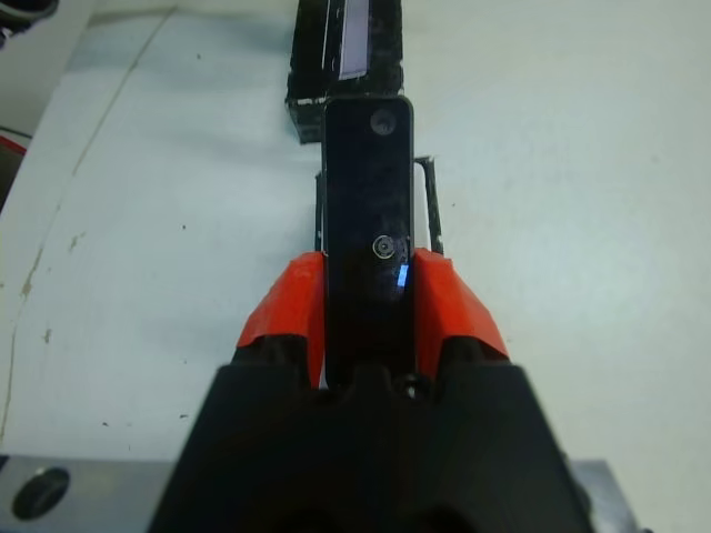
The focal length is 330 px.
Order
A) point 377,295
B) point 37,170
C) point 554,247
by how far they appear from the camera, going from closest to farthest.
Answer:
1. point 377,295
2. point 554,247
3. point 37,170

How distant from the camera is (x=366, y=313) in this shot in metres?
0.108

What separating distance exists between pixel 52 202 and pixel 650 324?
28.9 centimetres

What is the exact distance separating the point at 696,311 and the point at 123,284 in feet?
0.801

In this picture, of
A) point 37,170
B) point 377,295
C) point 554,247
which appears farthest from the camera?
point 37,170

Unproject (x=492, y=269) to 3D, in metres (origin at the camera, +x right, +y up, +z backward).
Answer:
(0.053, 0.008, -0.140)

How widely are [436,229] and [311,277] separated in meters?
0.056

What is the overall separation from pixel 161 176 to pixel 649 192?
234 mm

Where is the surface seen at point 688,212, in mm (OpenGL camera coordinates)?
(138, 32, -139)

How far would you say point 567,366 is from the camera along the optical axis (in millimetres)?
126

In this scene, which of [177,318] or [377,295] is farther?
[177,318]

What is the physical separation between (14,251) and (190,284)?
105mm

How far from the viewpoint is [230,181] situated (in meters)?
0.168

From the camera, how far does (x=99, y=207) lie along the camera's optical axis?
171mm

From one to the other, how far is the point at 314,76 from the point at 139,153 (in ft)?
0.353

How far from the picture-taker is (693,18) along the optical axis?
171mm

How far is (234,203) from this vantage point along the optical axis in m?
0.164

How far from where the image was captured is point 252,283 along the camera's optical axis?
0.150 metres

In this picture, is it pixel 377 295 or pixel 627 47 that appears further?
pixel 627 47

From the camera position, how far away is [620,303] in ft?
0.429

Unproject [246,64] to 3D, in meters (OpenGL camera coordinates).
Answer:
(-0.071, 0.131, -0.194)

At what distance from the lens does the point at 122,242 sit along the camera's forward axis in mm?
163

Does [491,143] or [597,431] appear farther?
[491,143]
